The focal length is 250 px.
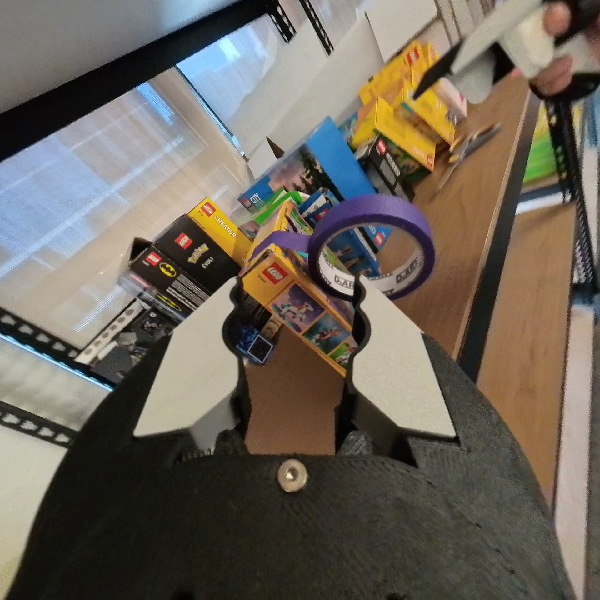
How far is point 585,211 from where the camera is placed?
967 millimetres

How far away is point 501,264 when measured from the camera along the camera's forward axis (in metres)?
0.34

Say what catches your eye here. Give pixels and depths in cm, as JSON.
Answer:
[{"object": "purple tape roll", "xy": [373, 207], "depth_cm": 16.8}, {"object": "wooden shelf", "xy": [454, 259], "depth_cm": 33.1}, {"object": "large blue box", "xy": [324, 162], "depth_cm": 38.6}, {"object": "yellow toy box", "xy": [292, 302], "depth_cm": 21.6}]

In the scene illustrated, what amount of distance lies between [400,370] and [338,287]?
0.16 metres

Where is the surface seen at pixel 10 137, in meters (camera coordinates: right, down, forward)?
(-0.546, -0.306, 0.474)

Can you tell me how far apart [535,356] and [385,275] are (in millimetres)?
688

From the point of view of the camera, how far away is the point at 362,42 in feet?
1.65

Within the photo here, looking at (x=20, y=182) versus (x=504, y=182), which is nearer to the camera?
(x=504, y=182)

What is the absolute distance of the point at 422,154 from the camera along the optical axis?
0.51 meters

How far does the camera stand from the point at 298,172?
416 millimetres

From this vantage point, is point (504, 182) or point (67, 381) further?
point (67, 381)

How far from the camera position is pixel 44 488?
49.6 cm

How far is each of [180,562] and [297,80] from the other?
78.3 centimetres

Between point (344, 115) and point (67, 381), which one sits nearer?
point (67, 381)

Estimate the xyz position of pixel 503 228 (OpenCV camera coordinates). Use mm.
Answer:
(287, -100, 355)

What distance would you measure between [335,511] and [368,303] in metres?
0.07

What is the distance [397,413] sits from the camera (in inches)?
2.56

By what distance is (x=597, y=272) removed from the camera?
1.25 m
